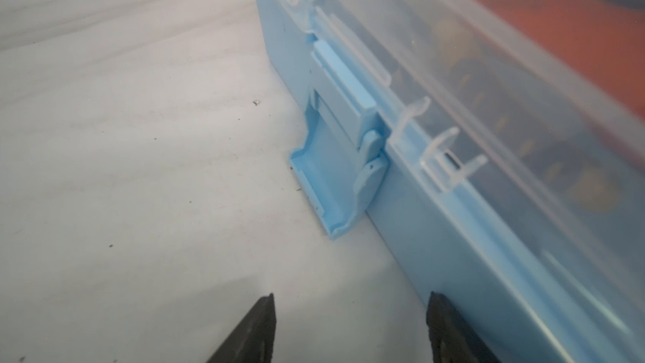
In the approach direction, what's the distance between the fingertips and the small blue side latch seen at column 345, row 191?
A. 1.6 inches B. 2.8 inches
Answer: A. 1.6 inches
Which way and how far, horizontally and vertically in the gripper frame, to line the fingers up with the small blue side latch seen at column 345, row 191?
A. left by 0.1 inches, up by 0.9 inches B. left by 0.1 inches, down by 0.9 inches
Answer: A. left by 0.1 inches, up by 0.9 inches
